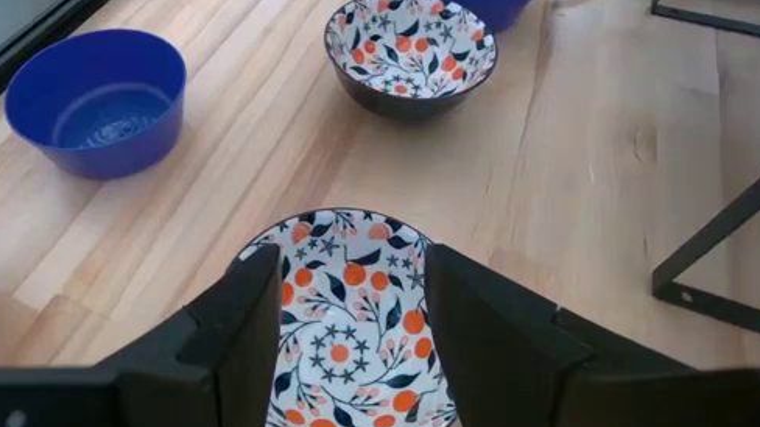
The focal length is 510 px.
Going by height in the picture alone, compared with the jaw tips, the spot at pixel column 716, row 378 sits lower.
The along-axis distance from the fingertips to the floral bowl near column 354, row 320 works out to 135mm.
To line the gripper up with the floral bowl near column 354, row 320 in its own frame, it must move 107mm down.
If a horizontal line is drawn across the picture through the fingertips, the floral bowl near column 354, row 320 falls below it.
